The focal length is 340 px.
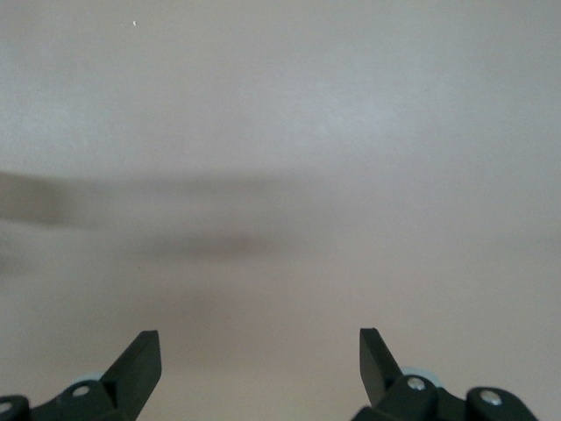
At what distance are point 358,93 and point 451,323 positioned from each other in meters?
0.40

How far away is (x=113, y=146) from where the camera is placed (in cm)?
51.4

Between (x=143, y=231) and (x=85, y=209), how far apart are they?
0.10 metres

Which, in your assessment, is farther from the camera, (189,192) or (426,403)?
(189,192)

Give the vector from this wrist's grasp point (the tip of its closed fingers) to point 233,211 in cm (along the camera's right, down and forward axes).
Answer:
(-6.5, -6.0, 36.4)

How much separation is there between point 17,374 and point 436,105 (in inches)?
32.71

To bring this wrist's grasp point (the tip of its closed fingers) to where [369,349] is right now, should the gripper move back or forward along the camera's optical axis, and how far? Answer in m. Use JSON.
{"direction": "back", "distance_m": 0.033}

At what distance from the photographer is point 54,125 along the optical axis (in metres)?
0.51

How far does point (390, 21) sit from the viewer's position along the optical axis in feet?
1.52

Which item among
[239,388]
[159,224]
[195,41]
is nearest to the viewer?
[195,41]

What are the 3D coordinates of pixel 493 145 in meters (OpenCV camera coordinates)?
(0.309, -0.098, 0.494)

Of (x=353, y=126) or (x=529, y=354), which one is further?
(x=529, y=354)

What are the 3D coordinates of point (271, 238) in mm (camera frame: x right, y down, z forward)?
(-18, 41, 535)

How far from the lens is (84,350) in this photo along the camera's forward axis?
58.8 cm

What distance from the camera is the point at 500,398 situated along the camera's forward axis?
9.3 centimetres

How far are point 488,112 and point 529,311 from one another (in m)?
0.33

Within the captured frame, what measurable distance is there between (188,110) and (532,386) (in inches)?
28.48

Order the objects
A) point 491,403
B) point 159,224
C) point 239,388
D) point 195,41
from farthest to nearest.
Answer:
point 239,388, point 159,224, point 195,41, point 491,403

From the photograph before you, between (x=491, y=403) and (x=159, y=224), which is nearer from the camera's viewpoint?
(x=491, y=403)

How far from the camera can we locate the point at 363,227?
52.6 cm

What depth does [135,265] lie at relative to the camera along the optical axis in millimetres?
552

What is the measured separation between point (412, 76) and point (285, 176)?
23.0 centimetres

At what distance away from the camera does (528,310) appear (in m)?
0.55

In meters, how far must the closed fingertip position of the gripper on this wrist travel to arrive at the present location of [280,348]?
0.45

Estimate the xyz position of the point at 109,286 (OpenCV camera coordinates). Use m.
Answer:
(-0.289, 0.124, 0.561)

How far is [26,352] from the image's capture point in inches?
23.30

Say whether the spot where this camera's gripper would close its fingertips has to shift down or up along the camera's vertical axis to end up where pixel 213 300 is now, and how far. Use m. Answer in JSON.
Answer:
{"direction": "down", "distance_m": 0.086}
